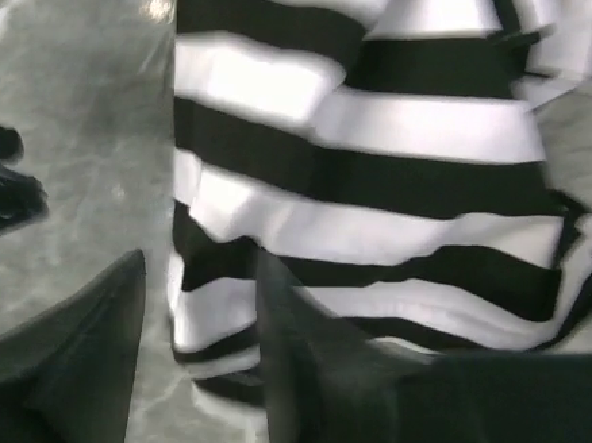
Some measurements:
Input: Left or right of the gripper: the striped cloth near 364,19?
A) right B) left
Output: A
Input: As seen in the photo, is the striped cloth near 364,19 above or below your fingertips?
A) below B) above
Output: B
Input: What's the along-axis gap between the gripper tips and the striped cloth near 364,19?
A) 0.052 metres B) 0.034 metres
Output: A
